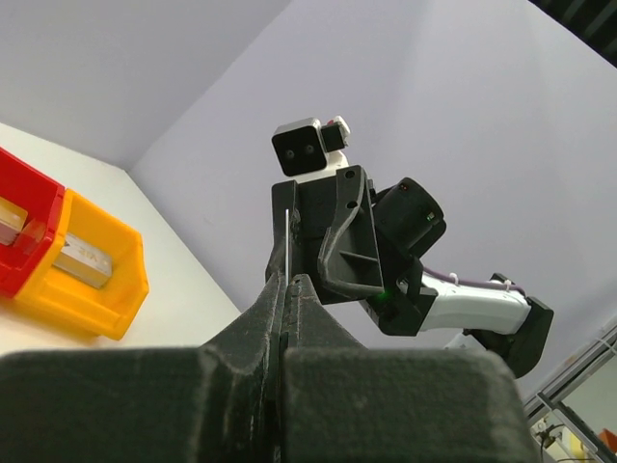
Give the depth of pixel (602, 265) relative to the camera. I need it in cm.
Somewhere near 75.2 cm.
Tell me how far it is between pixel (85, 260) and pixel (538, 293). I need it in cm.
Just about 82.3 cm.
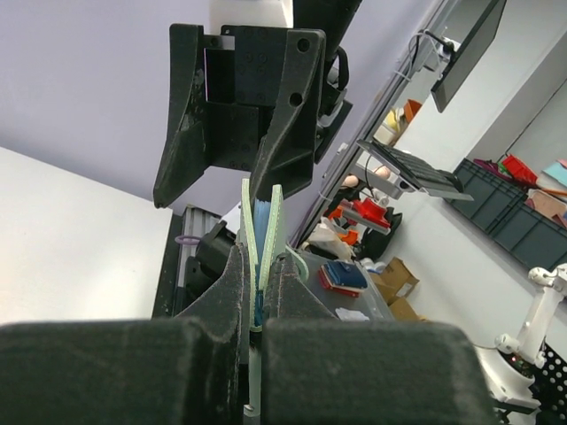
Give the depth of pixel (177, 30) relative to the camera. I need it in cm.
Somewhere near 22.4 cm.
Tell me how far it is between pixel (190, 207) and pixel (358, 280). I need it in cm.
Just about 46.6 cm.
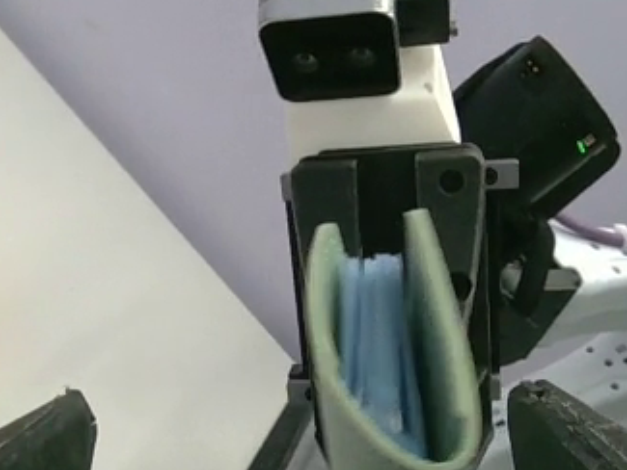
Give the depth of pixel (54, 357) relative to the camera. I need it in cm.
Somewhere near 56.0 cm.
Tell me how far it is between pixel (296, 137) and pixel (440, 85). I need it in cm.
Just about 5.2 cm.
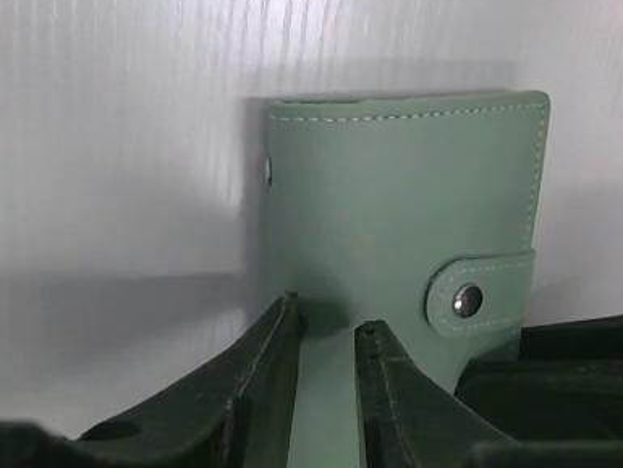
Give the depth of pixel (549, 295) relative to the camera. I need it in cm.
Somewhere near 21.5 cm.
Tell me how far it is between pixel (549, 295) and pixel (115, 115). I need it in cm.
Just about 15.4 cm.
